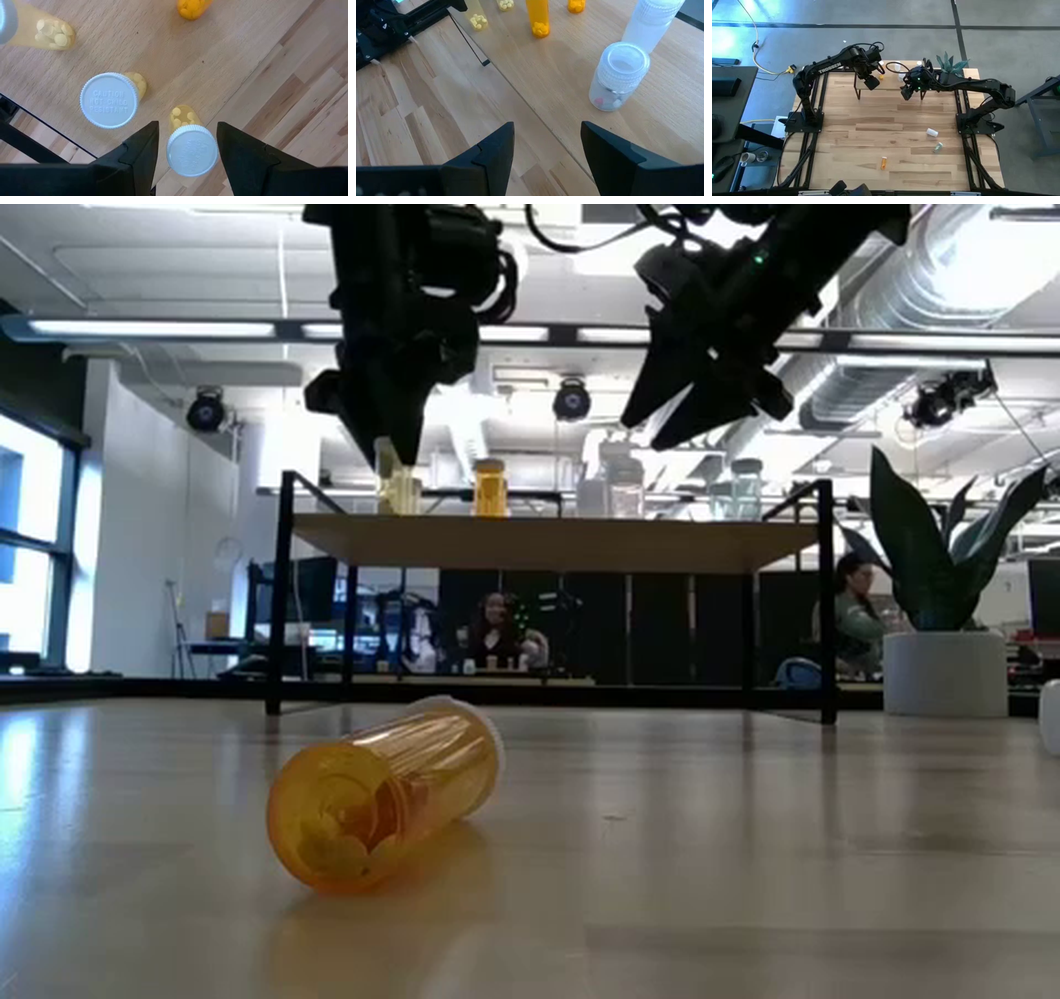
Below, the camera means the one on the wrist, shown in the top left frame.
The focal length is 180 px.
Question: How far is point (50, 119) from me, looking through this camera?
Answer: 14.4 cm.

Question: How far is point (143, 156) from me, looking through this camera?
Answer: 6.8 cm.

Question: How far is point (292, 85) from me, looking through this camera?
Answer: 29.8 cm.

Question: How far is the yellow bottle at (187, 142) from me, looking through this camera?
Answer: 8.4 cm.

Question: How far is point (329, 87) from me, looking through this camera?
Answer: 30.1 cm.

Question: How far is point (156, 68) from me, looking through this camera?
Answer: 13.8 cm.

